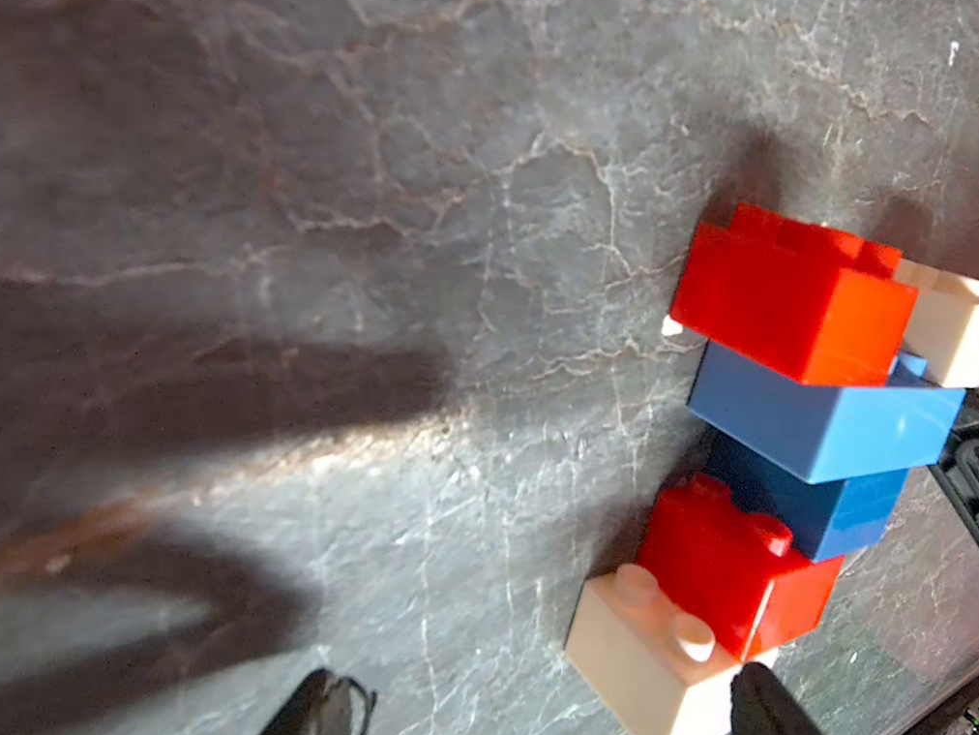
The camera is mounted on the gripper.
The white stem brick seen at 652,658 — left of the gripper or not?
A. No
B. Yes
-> A
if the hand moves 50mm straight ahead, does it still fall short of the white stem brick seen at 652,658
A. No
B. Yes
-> A
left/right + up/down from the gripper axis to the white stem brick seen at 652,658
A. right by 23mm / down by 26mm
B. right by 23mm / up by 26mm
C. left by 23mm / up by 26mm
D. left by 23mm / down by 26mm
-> A
